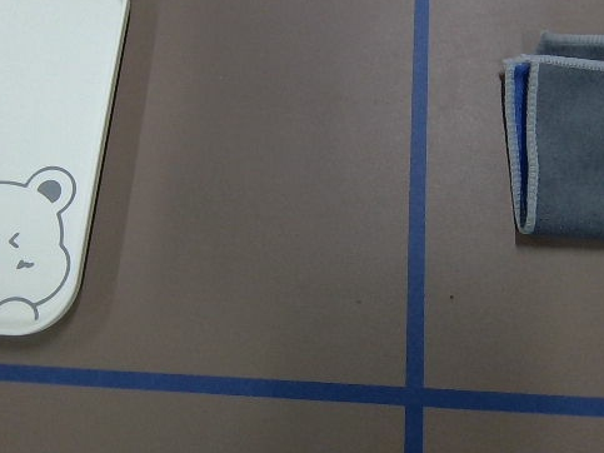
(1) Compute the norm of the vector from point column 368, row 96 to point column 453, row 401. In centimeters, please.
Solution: Estimated: 20 centimeters.
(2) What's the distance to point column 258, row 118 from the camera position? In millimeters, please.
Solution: It's 383 millimeters away.
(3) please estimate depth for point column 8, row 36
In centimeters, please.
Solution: Its depth is about 43 centimeters.
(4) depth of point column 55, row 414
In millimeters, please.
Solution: Around 345 millimeters.
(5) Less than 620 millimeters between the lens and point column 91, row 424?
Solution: yes
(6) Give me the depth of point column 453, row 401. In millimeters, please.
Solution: 320 millimeters or so.
